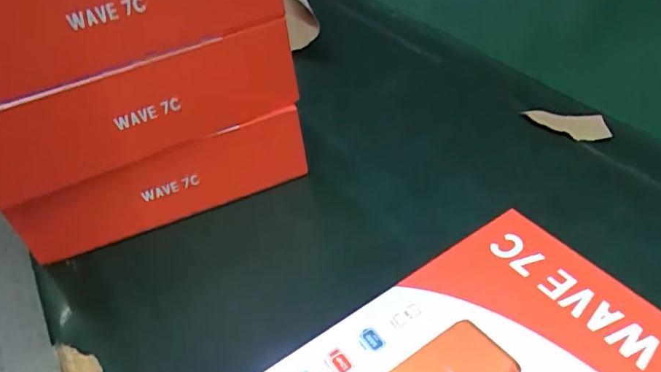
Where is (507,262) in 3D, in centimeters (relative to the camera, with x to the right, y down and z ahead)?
(7.6, 3.3, 21.3)

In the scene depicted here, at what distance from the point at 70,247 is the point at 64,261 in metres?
0.01

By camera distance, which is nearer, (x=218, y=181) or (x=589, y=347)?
(x=589, y=347)

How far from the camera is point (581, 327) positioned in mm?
187

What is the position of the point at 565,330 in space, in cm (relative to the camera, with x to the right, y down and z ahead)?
(8.9, 5.5, 18.7)

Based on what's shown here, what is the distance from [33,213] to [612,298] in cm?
29.4

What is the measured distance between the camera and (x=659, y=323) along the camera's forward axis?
186mm

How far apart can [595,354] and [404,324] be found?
6.9 centimetres

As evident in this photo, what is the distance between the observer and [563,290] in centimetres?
20.0

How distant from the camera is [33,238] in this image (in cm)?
29.5

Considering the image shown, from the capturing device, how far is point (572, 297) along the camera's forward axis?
0.646 feet

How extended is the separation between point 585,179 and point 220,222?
0.24 metres

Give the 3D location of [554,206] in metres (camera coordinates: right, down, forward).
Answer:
(0.142, 0.013, 0.316)

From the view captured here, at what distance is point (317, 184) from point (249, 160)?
1.90 inches

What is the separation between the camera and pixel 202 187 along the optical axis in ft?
1.08

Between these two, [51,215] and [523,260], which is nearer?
[523,260]

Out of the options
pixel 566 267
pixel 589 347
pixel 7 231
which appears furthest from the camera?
pixel 7 231

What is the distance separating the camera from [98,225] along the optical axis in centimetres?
31.2

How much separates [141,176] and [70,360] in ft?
0.35

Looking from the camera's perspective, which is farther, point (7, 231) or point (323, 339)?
point (7, 231)

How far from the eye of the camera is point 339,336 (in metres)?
0.19

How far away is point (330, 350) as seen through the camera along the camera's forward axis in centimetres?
19.0

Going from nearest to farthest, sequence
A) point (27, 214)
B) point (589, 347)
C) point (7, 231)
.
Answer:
point (589, 347), point (27, 214), point (7, 231)
